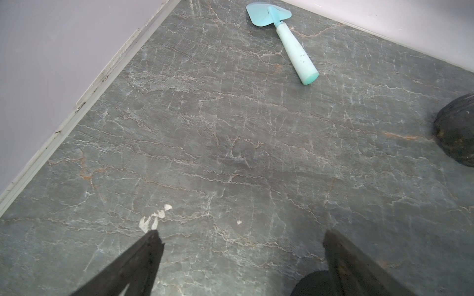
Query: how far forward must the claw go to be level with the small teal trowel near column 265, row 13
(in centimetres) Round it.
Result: The small teal trowel near column 265, row 13: 28 centimetres.
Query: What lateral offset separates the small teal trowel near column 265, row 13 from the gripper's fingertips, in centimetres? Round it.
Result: 5 centimetres right, roughly.
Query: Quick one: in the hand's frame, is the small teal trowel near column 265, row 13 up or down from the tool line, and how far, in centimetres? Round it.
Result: It's 15 centimetres up.
